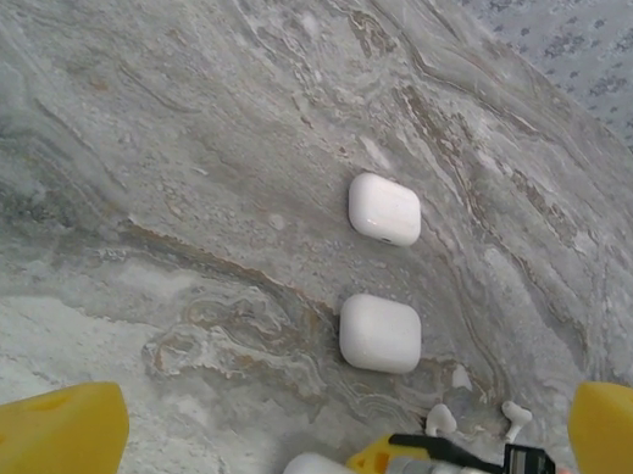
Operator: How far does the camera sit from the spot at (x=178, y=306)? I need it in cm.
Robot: 23.9 centimetres
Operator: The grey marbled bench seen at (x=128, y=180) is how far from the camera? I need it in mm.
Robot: 241 millimetres
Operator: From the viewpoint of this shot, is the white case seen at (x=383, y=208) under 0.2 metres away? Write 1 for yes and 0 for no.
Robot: 0
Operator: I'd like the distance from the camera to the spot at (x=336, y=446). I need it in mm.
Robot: 268 millimetres
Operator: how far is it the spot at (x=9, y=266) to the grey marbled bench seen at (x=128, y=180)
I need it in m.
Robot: 0.066 metres
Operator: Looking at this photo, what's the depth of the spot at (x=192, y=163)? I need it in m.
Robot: 0.266 metres
